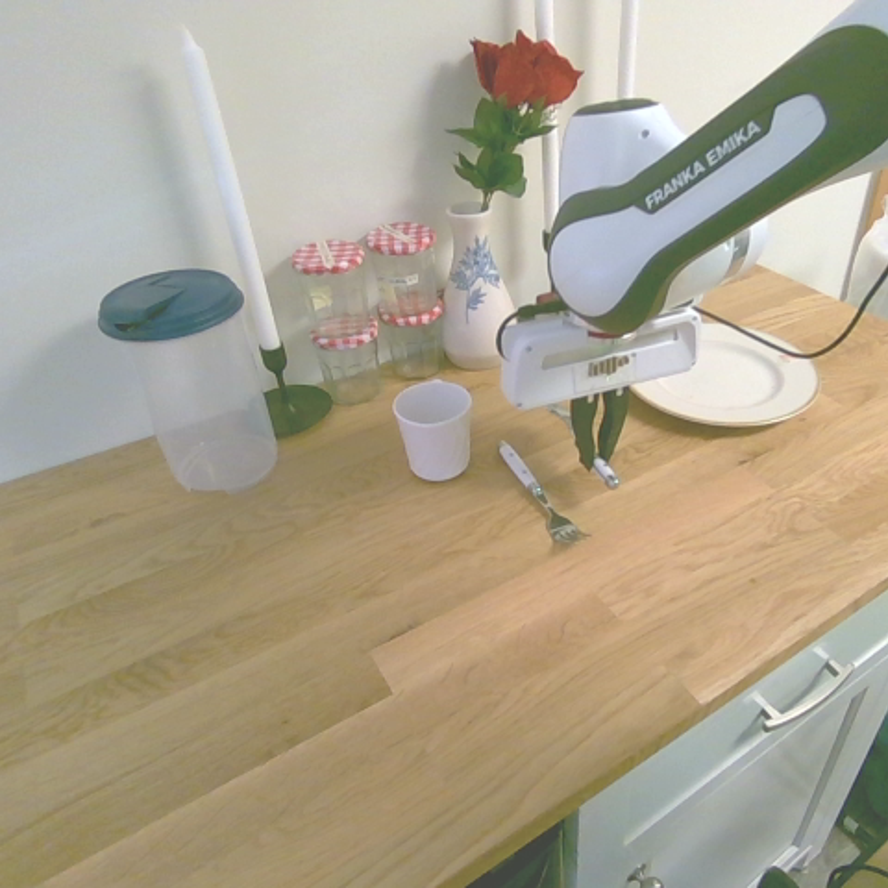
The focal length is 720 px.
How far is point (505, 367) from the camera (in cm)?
65.4
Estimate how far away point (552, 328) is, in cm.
63.7
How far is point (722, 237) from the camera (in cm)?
42.2
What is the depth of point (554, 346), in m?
0.643
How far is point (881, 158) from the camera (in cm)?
37.3
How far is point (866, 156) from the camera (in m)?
0.369
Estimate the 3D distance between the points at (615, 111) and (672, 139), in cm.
4.7
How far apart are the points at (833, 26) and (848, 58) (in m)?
0.029
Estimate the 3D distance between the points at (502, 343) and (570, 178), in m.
0.149
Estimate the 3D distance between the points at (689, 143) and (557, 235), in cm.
11.1
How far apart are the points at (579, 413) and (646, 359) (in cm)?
8.3
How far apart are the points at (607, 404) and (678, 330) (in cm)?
9.8
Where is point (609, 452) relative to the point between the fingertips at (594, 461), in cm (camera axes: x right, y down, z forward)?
1.4, -1.0, -1.5
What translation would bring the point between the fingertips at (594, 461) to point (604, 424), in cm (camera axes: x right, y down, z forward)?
0.7, -3.8, -3.0
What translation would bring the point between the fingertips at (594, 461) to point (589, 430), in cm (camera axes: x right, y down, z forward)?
-0.9, -3.2, -4.2
